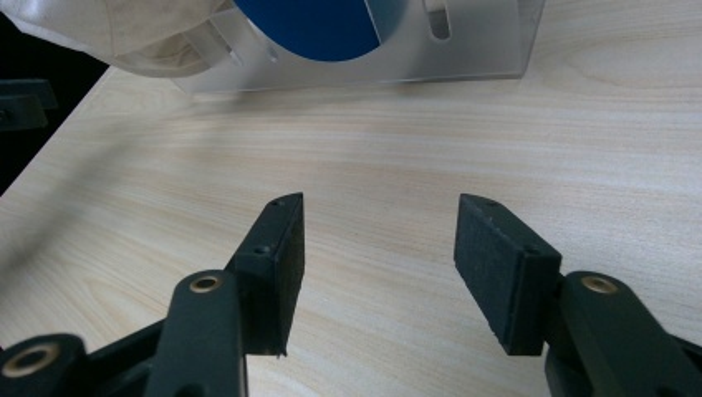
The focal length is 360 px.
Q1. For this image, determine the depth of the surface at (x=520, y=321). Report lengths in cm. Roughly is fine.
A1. 7 centimetres

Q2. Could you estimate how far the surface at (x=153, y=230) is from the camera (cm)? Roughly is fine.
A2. 26 centimetres

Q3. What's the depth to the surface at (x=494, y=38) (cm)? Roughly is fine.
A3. 17 centimetres

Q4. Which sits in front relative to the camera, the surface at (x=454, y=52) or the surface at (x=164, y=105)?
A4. the surface at (x=454, y=52)

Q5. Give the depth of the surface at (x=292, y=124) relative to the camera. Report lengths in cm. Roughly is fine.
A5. 25 centimetres

